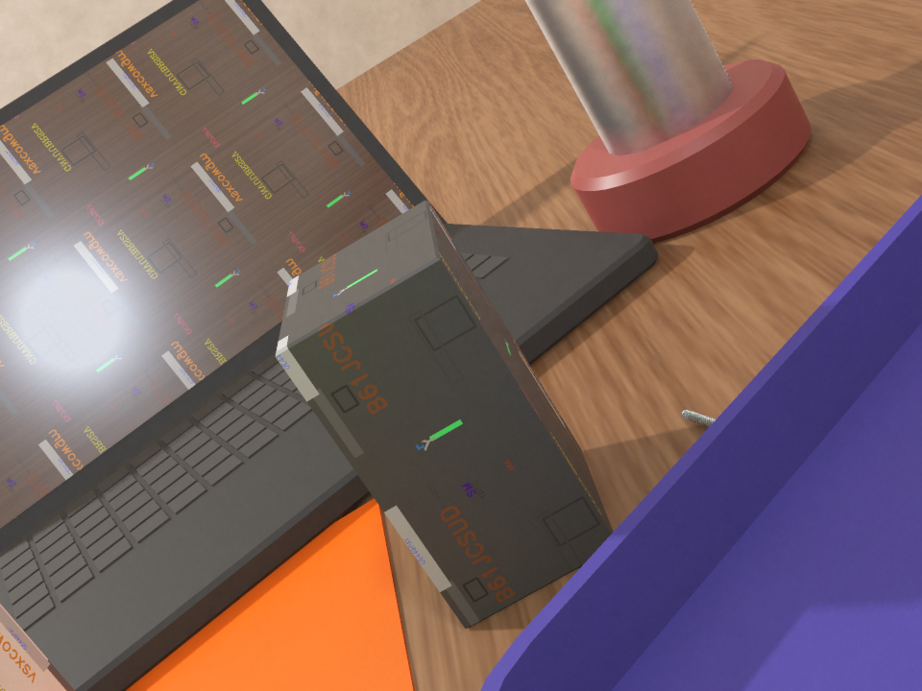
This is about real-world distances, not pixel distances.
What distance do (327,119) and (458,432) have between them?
1.311ft

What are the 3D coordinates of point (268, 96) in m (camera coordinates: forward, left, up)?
(0.696, 0.107, 0.138)

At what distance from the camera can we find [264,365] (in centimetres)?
64.2

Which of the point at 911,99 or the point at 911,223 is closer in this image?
the point at 911,223

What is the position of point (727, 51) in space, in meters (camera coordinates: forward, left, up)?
(0.733, -0.156, 0.172)

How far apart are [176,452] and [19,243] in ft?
0.499

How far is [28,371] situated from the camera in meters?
0.638

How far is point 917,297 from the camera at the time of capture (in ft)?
1.174

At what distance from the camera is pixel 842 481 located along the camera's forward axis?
315 mm

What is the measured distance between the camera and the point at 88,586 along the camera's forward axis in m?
0.509

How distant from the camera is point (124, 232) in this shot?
66.4cm

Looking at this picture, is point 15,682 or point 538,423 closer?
point 538,423

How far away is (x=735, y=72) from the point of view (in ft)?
1.823

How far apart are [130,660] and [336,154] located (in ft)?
1.114

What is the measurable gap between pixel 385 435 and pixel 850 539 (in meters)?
0.120

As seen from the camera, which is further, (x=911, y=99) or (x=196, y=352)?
(x=196, y=352)

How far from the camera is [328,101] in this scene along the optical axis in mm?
701

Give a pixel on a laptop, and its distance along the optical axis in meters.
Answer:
(182, 321), 0.657 meters
